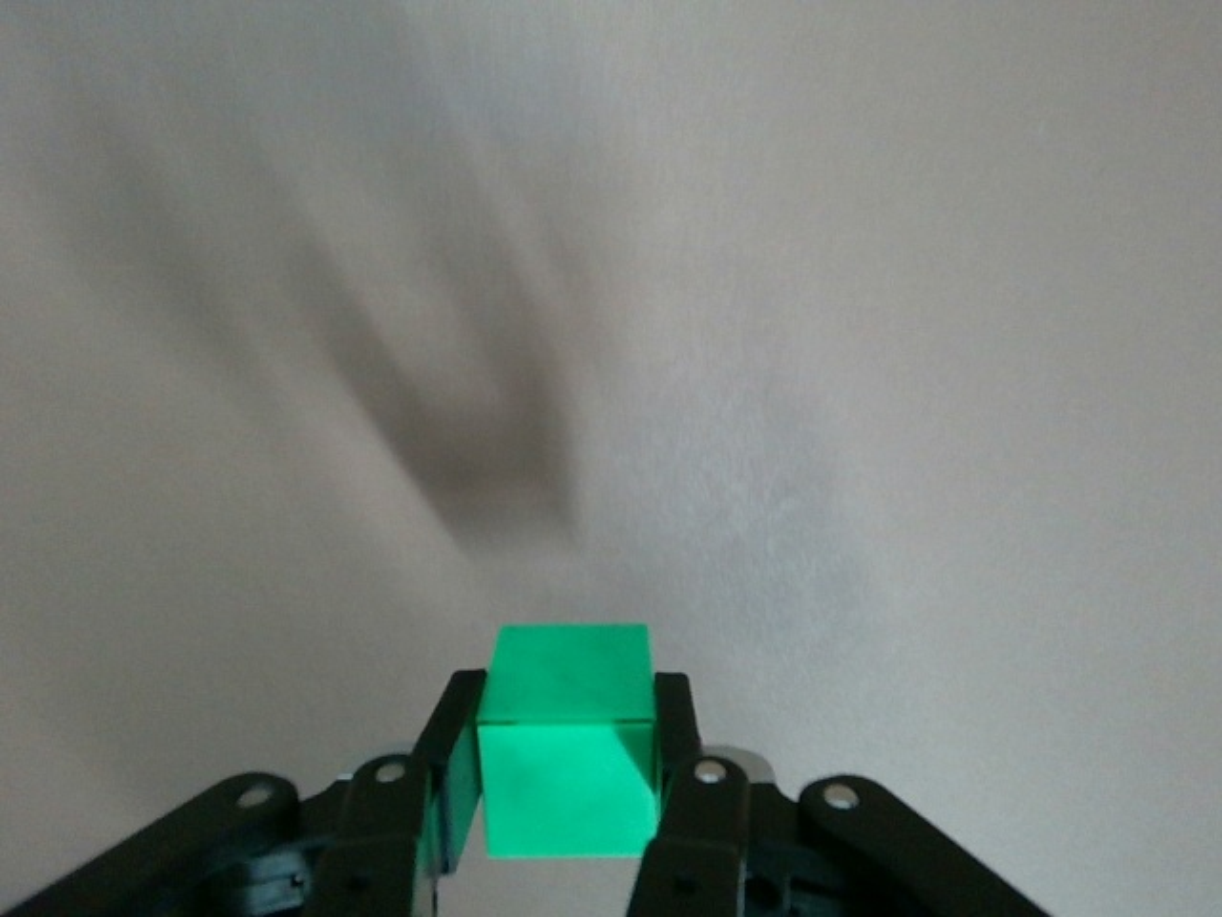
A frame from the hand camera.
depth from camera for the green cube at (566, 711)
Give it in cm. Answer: 14.0 centimetres
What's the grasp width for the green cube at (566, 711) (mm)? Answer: 32 millimetres
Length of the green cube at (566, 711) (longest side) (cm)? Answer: 4.6 centimetres
